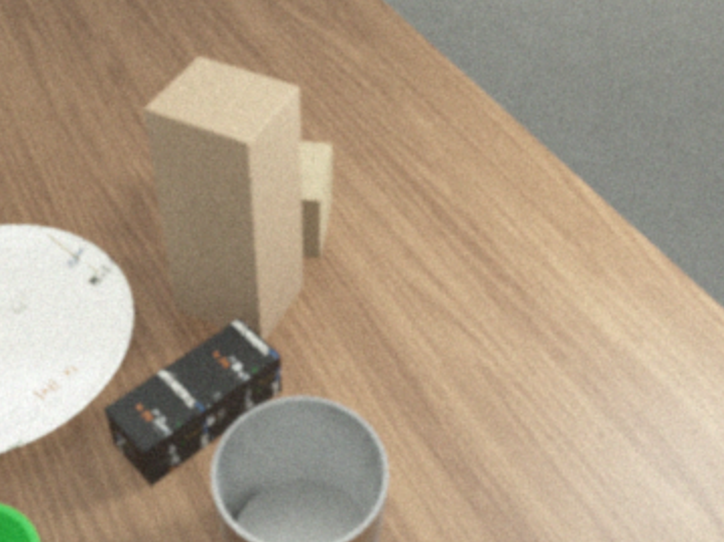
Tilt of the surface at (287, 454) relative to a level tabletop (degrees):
87
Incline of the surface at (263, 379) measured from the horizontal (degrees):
89
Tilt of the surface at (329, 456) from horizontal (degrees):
87
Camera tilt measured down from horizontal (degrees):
47
